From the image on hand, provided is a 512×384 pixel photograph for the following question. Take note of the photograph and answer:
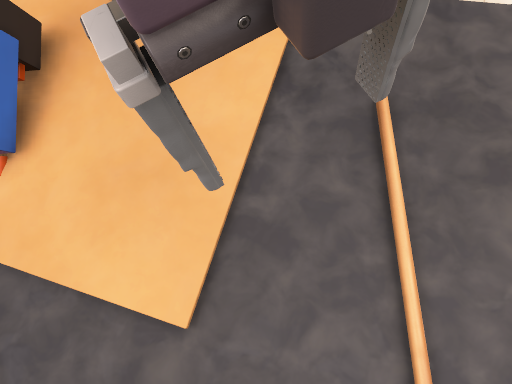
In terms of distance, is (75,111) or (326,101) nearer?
(326,101)

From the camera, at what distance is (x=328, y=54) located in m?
0.502

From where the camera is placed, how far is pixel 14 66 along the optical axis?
1.642ft

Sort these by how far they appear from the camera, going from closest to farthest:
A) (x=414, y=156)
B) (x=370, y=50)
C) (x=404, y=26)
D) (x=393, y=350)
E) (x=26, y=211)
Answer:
1. (x=404, y=26)
2. (x=370, y=50)
3. (x=393, y=350)
4. (x=414, y=156)
5. (x=26, y=211)

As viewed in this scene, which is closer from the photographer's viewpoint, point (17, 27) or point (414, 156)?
point (414, 156)

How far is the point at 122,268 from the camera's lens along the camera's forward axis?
41.1cm

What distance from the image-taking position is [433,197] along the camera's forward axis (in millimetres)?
401

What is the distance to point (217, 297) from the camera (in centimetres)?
39.4

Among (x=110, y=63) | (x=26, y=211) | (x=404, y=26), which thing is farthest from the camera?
(x=26, y=211)

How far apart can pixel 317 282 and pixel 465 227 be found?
0.177 meters

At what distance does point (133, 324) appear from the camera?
0.396 metres

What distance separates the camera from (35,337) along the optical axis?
0.407m

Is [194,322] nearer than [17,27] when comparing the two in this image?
Yes

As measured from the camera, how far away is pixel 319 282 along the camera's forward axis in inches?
15.12

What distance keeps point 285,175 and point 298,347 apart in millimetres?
201

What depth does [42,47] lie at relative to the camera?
1.900 feet

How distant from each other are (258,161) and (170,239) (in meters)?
0.150

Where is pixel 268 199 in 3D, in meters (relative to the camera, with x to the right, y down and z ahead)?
(0.016, 0.009, 0.430)

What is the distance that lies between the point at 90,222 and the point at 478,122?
50.8cm

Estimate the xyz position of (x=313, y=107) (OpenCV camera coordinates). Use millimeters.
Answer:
(79, -117, 472)

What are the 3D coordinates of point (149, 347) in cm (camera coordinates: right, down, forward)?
(-12.0, 17.5, 38.4)

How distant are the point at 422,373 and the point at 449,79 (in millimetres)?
364

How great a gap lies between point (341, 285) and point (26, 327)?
14.89 inches
